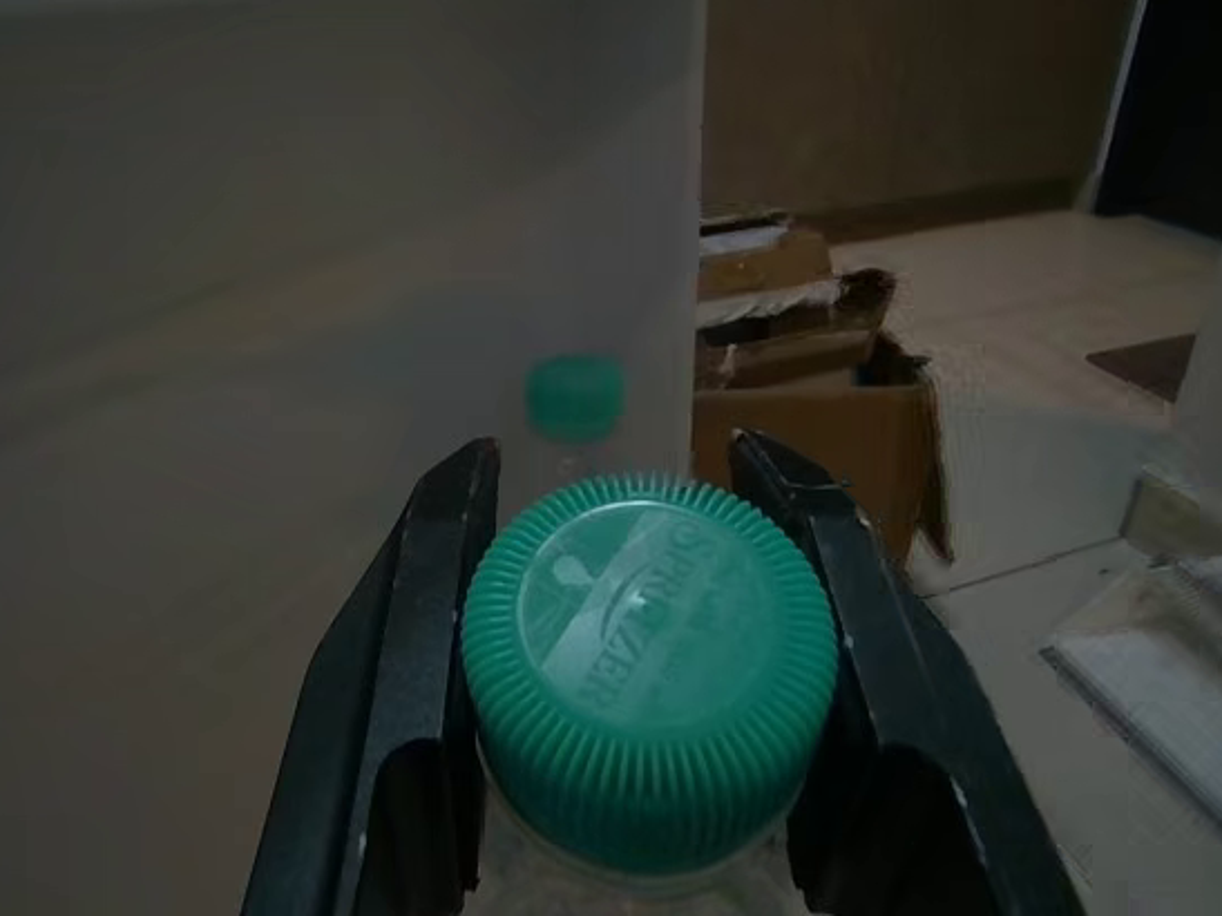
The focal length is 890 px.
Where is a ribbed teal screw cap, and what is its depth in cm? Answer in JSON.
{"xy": [648, 626], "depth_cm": 6.8}
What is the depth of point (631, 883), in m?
0.065
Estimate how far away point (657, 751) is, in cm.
6.2
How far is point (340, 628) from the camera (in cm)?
7.4
